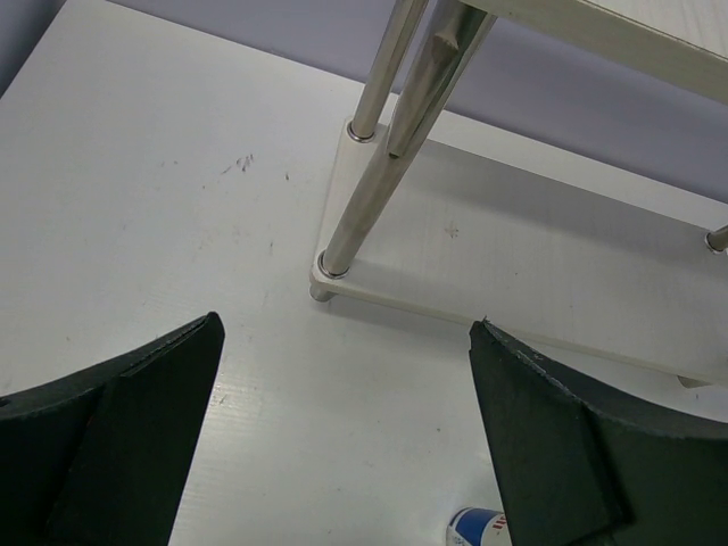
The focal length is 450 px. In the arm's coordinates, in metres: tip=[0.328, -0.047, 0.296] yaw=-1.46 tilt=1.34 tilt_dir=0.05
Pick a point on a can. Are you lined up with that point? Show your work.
Can: pixel (473, 526)
Where the gripper would land if lowered vertically: (267, 427)
Error right in the image ~ 0.172 m
Error up in the image ~ -0.074 m
Image right, in the arm's axes = (cos(yaw), sin(yaw)) = (cos(-1.46), sin(-1.46)) = (0.111, -0.994)
Image up, in the arm's axes = (-sin(yaw), cos(yaw)) = (0.994, 0.111)
Move = error right * image right + error up * image up = 0.172 * (0.111, -0.994) + (-0.074) * (0.994, 0.111) = (-0.054, -0.179) m
Goal = tip + move = (0.328, -0.047) + (-0.054, -0.179) = (0.274, -0.226) m
Distance to move = sqrt((-0.054)**2 + (-0.179)**2) = 0.187 m
Lined up (within 0.02 m)? 0.187 >= 0.02, so no
